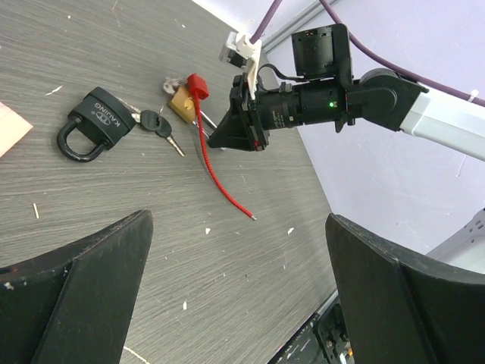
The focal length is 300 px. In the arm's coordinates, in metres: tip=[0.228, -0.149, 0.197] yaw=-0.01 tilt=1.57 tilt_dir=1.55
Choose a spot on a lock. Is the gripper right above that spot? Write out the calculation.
Lock: at (101, 117)
Going straight down, the gripper lands at: (71, 296)
Offset right in the image ~ -0.043 m, ignoring height (the point only appears right of the landing spot because of the viewpoint)
Offset up in the image ~ 0.167 m
Image right, in the arm's axes = (cos(yaw), sin(yaw)) = (cos(-0.01), sin(-0.01)) = (1.000, -0.010)
Image up, in the arm's axes = (-sin(yaw), cos(yaw)) = (0.010, 1.000)
Move = offset right * image right + offset up * image up = -0.043 * (1.000, -0.010) + 0.167 * (0.010, 1.000) = (-0.041, 0.167) m
Target = tip + move = (0.228, -0.149) + (-0.041, 0.167) = (0.187, 0.018) m
Length of the move = sqrt((-0.041)**2 + 0.167**2) = 0.172 m
Lined up (within 0.02 m)? 0.172 >= 0.02, so no
